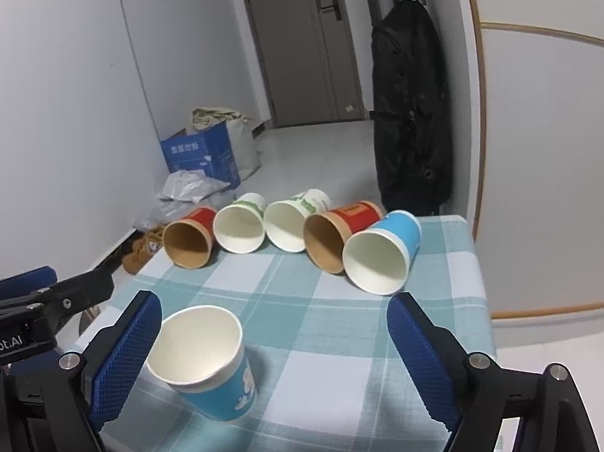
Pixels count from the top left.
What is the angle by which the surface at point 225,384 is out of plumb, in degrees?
6°
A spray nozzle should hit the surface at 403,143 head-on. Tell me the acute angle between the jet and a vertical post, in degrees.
88°
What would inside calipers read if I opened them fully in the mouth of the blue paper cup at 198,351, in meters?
0.062 meters
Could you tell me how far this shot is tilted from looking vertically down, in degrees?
60°
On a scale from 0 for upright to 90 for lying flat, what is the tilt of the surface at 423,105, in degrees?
5°
